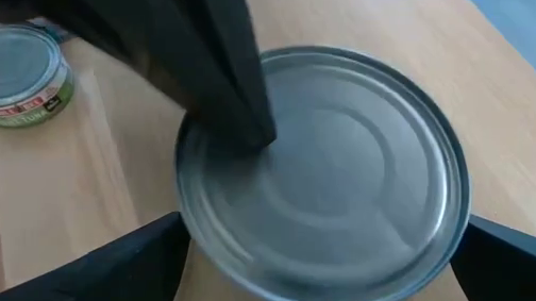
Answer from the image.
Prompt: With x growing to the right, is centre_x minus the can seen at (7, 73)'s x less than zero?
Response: no

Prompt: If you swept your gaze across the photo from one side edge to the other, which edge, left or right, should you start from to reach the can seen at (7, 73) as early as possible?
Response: left

